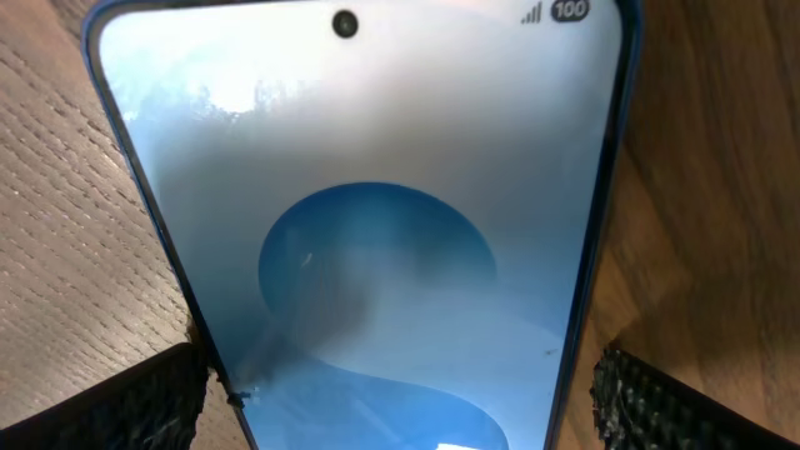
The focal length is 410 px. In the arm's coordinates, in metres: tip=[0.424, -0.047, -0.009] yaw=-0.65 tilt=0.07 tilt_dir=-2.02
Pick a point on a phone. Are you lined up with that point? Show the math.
Phone: pixel (370, 139)
Where the gripper would land: (398, 369)
Error right in the image ≈ -0.004 m
Error up in the image ≈ 0.057 m
Image right, in the arm's axes = (cos(yaw), sin(yaw)) = (cos(-0.65), sin(-0.65)) = (0.796, -0.605)
Image up, in the arm's axes = (-sin(yaw), cos(yaw)) = (0.605, 0.796)
Move = error right × image right + error up × image up = -0.004 × (0.796, -0.605) + 0.057 × (0.605, 0.796) = (0.031, 0.048) m
Target = tip + move = (0.424, -0.047) + (0.031, 0.048) = (0.455, 0.001) m
Length of the move = √(0.031² + 0.048²) = 0.057 m
Lined up (within 0.02 m)? 0.057 ≥ 0.02, so no
